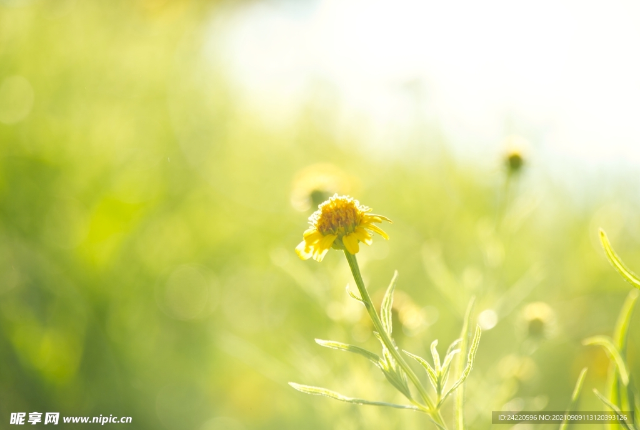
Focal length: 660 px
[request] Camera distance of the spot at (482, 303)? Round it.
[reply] 29 centimeters
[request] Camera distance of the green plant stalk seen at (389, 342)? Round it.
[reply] 16 centimeters
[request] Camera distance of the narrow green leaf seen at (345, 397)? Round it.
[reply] 17 centimeters
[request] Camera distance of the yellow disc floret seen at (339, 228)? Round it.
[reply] 19 centimeters
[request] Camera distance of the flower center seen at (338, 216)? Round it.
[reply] 20 centimeters
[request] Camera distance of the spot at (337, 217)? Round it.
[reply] 20 centimeters
